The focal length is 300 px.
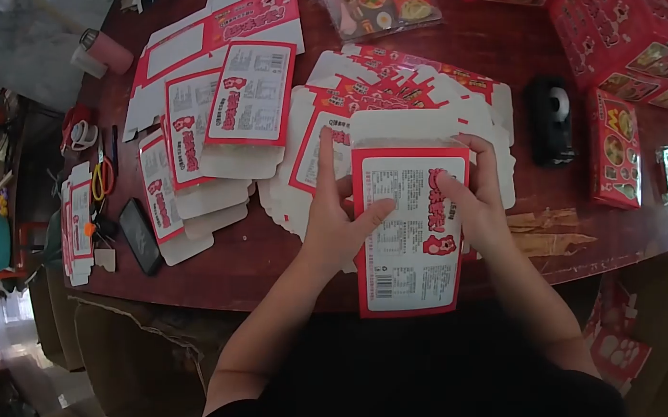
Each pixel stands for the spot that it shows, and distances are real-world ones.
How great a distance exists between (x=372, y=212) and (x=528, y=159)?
318 millimetres

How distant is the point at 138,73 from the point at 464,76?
744mm

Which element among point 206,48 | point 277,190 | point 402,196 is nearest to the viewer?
point 402,196

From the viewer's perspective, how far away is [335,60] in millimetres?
478

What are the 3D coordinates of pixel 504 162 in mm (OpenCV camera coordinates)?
(238, -66, 359)

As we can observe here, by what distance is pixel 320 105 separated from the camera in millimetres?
408

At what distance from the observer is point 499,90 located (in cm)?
41.4

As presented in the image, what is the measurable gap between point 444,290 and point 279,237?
0.276 m

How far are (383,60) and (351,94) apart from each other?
132 mm

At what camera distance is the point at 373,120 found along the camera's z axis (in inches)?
12.61

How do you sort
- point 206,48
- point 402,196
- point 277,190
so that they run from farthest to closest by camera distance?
point 206,48
point 277,190
point 402,196

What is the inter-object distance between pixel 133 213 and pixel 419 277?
578 millimetres

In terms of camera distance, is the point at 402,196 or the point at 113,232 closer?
the point at 402,196

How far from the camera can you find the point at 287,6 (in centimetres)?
49.9

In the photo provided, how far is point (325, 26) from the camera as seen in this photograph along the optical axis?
0.488 meters

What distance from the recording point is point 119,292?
0.534m

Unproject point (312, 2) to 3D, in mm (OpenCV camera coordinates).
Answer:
(-54, -418, 494)

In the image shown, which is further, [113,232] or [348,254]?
[113,232]

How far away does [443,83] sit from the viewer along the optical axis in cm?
36.6

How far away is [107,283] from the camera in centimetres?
54.1

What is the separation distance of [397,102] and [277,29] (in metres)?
0.305

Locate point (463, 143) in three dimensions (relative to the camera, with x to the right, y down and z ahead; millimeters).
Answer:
(132, -68, 277)
